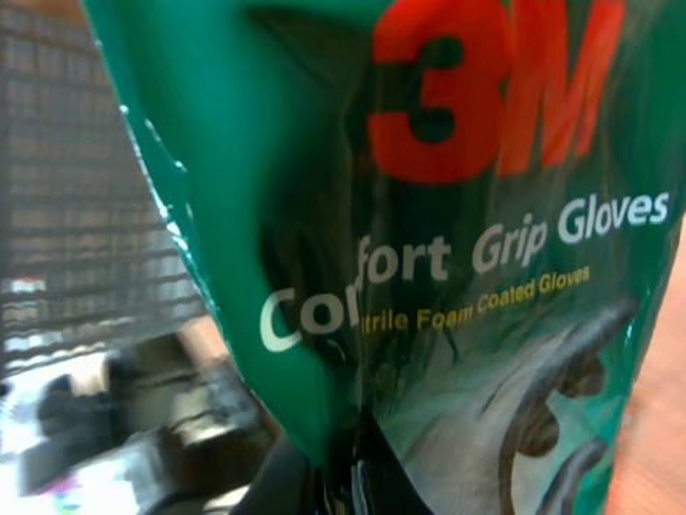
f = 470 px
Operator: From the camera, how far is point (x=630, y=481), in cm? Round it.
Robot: roughly 25 cm
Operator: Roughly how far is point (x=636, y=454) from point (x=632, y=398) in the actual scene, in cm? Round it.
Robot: roughly 3 cm
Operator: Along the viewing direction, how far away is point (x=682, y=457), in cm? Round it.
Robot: roughly 23 cm
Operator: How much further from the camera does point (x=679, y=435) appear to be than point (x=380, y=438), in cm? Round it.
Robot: roughly 15 cm
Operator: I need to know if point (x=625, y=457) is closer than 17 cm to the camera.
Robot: no
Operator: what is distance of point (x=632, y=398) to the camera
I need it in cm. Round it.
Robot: roughly 24 cm
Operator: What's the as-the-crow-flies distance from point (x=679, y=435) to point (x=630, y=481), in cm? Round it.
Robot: roughly 4 cm
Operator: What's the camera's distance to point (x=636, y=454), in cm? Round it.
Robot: roughly 24 cm
